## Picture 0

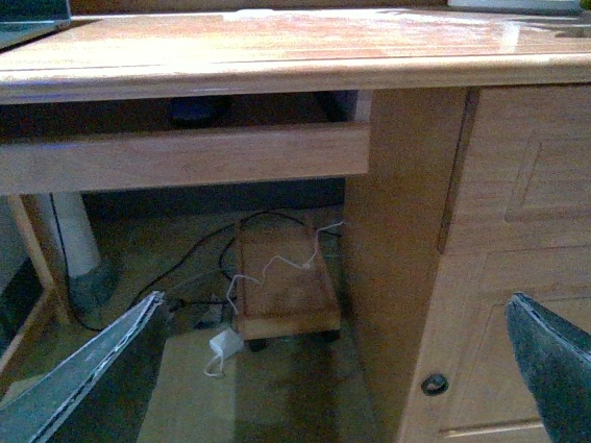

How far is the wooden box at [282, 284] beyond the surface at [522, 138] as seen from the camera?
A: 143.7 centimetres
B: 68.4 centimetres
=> B
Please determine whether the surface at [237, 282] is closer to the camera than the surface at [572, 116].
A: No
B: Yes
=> A
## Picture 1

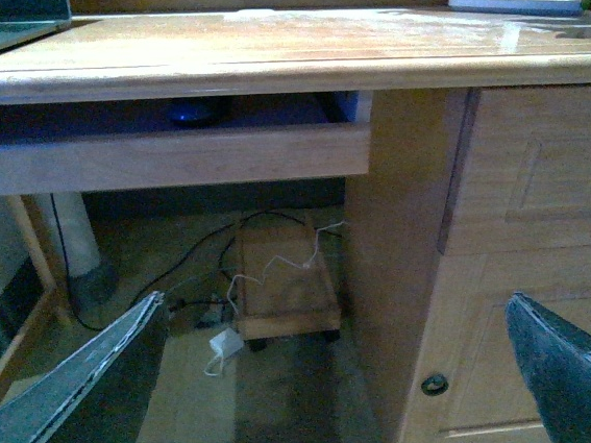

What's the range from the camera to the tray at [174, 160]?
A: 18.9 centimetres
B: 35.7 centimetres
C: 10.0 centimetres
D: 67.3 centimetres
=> B
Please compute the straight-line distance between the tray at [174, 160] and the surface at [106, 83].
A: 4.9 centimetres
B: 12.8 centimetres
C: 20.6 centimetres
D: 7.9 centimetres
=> D
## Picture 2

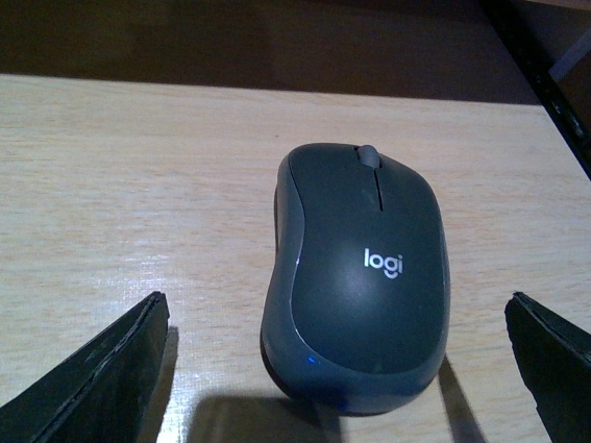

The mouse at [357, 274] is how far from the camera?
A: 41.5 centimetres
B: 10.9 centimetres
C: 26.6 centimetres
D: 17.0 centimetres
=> B
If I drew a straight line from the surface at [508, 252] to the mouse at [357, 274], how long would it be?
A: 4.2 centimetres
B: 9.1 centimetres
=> B
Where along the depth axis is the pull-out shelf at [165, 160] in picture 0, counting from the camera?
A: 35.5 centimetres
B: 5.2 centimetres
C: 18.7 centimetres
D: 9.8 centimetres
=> A
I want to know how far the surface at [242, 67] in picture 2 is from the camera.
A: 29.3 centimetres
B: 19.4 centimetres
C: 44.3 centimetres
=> B
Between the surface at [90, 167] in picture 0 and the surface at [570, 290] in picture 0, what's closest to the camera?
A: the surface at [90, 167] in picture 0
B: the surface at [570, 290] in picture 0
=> A
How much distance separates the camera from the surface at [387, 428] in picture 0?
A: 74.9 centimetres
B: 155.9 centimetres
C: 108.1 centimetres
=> A
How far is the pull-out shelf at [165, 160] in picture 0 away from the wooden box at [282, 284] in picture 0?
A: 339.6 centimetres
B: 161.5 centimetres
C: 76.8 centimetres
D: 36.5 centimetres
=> C
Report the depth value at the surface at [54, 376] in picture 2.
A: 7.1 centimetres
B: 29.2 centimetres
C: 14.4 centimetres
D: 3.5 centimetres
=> A
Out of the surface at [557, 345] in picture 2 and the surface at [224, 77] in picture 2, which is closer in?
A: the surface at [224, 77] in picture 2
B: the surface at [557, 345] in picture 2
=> B
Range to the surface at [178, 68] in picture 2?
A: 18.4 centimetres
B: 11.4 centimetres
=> A
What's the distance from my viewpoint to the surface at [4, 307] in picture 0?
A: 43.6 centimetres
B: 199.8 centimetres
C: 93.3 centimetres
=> C
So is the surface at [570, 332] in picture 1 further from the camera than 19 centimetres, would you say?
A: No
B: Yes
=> A
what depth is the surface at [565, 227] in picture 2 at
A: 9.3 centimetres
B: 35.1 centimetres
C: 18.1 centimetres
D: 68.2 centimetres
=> C
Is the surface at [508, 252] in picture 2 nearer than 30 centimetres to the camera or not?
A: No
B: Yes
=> B
